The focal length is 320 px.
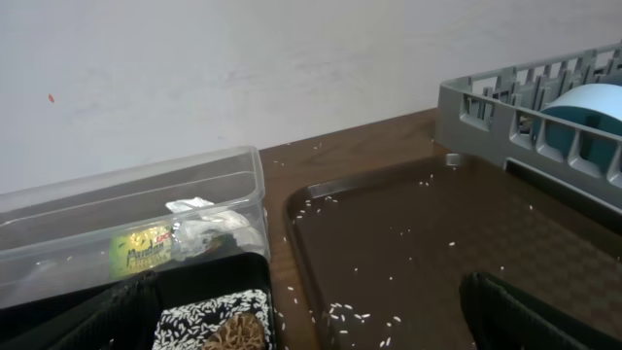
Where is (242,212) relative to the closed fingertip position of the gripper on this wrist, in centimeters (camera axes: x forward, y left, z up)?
(19.2, 6.3, 0.0)

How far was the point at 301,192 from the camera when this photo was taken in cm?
44.2

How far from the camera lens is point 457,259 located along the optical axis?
1.039 ft

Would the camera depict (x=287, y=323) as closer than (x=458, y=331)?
No

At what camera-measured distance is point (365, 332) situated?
261mm

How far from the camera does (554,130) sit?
1.163 feet

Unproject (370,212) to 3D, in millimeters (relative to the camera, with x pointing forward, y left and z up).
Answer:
(402, -73, -47)

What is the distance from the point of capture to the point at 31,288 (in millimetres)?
328

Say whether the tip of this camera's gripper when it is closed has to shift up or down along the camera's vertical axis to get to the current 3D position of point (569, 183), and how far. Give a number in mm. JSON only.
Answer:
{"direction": "up", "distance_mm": 25}

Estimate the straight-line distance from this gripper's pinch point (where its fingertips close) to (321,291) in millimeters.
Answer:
223

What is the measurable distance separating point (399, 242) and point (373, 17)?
0.440 meters

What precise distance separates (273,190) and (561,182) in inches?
14.46

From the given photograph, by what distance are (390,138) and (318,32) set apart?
0.234 meters

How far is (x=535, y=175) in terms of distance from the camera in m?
0.382

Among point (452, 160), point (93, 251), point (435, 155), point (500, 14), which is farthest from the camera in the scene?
point (500, 14)

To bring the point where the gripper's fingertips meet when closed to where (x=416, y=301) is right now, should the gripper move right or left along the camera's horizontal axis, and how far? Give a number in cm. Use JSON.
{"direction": "right", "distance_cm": 9.3}

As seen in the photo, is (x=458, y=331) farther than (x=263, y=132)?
No

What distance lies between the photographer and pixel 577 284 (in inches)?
10.83

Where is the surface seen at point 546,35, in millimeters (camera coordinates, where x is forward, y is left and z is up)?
(726, -542, 325)

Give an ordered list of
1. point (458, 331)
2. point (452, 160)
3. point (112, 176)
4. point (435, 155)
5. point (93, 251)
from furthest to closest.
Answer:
point (435, 155)
point (452, 160)
point (112, 176)
point (93, 251)
point (458, 331)

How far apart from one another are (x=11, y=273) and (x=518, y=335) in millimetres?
434

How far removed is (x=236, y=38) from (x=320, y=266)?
0.407 m

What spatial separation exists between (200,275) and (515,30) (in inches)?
31.48

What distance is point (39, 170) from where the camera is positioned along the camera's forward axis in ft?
1.707

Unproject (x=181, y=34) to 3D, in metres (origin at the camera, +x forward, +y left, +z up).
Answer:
(0.504, 0.212, 0.226)

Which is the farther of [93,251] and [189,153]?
[189,153]

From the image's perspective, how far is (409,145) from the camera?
0.563 m
